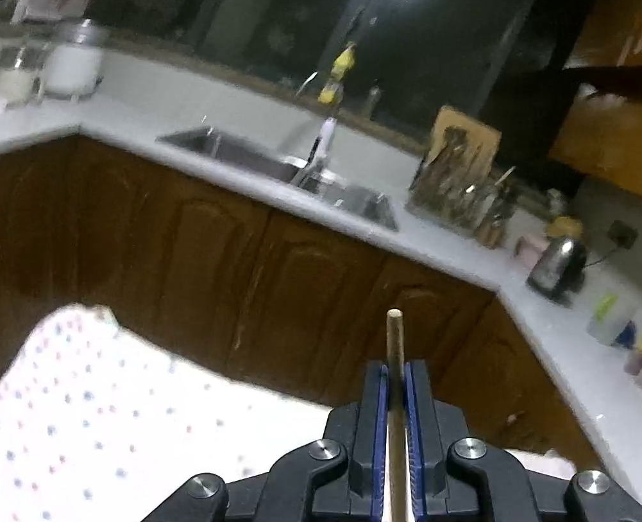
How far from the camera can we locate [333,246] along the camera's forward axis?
954mm

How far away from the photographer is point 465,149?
1.347m

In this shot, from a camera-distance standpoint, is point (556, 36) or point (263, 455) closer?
point (263, 455)

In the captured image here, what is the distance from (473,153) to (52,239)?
137.2 cm

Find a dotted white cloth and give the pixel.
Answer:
(43, 443)

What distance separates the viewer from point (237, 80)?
1.474 meters

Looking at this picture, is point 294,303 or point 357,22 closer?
point 294,303

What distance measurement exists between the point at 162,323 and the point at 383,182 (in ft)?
2.967

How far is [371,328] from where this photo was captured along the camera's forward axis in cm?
101.2

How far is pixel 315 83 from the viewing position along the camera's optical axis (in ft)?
5.099

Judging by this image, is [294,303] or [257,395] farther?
[294,303]

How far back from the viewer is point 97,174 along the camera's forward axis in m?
0.935

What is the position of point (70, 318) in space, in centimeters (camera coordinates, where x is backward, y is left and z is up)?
(-39.3, 28.6, -6.2)

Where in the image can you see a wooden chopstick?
(394, 347)

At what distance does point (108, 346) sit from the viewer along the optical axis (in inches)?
15.25

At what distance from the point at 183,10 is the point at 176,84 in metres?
0.411

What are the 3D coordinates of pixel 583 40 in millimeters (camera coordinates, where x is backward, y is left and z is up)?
(-1300, -1088, 981)

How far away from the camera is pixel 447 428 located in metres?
0.083

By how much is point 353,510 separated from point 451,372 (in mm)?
1069
